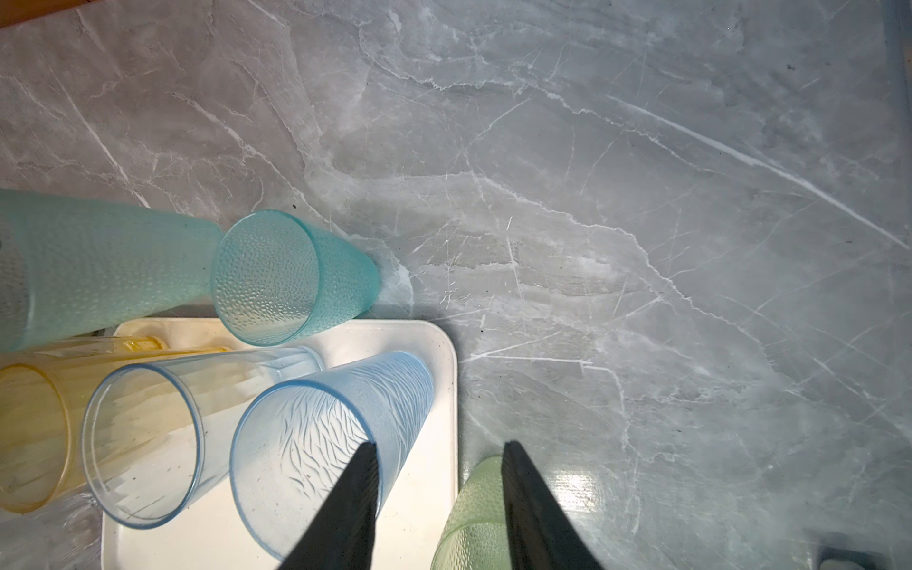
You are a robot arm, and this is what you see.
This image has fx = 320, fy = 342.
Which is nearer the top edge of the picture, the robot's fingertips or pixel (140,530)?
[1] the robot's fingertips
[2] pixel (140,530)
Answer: [1] the robot's fingertips
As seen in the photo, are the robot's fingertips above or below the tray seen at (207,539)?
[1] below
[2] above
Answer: [2] above
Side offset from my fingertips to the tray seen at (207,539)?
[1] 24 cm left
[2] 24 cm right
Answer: [1] 24 cm left
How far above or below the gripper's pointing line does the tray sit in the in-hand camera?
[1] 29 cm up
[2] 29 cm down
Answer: [2] 29 cm down
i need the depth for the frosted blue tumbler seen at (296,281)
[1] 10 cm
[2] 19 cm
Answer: [2] 19 cm
